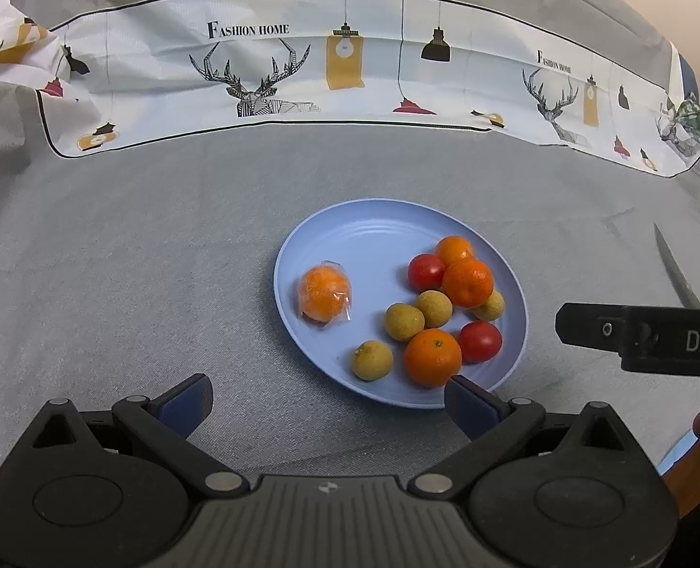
Operator: Where along the depth axis is the plate near [341, 240], counting from the camera? Round it.
Robot: 31 cm.
Operator: I'm trying to figure out if pixel [149, 464] or pixel [557, 208] is closer to the camera. Which?
Robot: Pixel [149, 464].
Operator: What's the 3D distance the plate near [341, 240] to pixel [229, 5]? Round it.
Robot: 43 cm.
